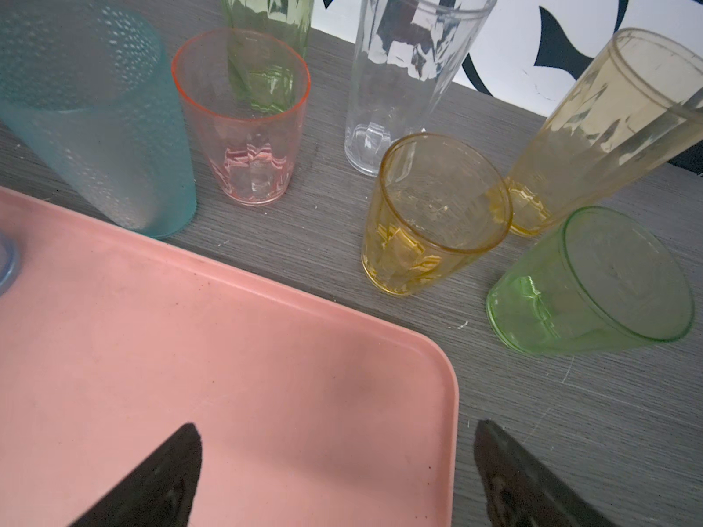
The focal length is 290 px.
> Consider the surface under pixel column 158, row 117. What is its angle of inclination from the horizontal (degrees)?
83
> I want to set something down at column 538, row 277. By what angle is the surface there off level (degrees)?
83
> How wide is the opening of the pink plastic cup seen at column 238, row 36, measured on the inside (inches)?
3.0
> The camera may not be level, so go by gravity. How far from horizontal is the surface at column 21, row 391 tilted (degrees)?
1
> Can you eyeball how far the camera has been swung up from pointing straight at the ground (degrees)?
30
